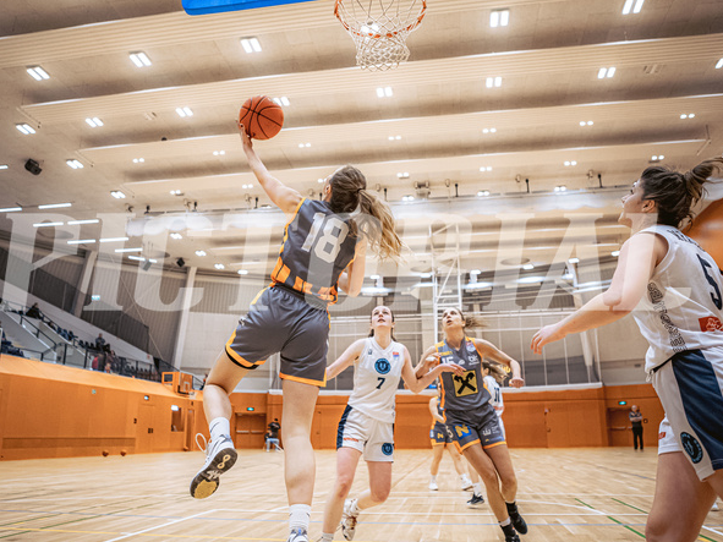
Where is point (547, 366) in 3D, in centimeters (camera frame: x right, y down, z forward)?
(769, 395, 2282)

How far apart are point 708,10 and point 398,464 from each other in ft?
37.1

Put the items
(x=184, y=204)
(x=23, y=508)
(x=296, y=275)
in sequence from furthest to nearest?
(x=184, y=204) > (x=23, y=508) > (x=296, y=275)

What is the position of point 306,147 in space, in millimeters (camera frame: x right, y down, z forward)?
(-1342, -3005, 13197)

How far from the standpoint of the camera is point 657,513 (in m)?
1.85

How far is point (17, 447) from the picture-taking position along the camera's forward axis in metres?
13.0

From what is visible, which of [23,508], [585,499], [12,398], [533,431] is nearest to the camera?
[23,508]

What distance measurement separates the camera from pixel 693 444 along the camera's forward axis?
5.68ft

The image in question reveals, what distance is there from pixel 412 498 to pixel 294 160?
9.23 meters

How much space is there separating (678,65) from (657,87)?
30.8 inches

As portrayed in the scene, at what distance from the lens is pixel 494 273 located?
24.6 metres

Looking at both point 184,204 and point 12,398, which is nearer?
point 12,398

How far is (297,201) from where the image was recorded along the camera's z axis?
8.76ft

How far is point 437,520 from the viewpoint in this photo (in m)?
5.10

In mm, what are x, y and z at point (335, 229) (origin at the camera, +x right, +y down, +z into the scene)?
(-123, -198, 2584)

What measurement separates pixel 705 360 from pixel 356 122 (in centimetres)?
1089

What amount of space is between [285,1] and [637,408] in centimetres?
2081

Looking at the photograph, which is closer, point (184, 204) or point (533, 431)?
point (184, 204)

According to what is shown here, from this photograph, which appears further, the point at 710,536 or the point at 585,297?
the point at 585,297

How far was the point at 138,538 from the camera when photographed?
390 cm

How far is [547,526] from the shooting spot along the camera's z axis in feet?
15.8

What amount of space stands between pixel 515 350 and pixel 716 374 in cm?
2245

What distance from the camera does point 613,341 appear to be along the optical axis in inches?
894
